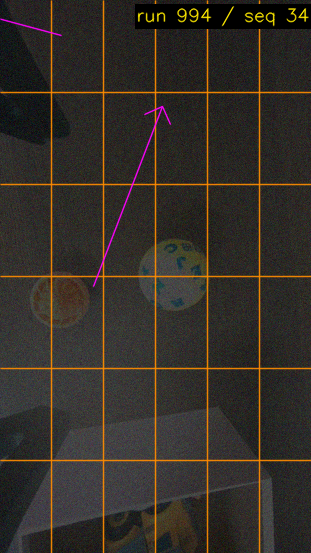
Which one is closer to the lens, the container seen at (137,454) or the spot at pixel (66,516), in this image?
the spot at pixel (66,516)
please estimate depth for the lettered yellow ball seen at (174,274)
approximately 0.232 m
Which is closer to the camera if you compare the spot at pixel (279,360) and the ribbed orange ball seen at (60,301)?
the ribbed orange ball seen at (60,301)
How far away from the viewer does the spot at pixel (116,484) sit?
approximately 0.216 m
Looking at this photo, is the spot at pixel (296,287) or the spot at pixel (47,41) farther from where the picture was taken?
the spot at pixel (296,287)
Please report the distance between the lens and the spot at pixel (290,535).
approximately 0.352 m
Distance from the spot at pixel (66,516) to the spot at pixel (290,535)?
approximately 0.324 m
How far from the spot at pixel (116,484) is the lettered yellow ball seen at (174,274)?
approximately 0.171 m
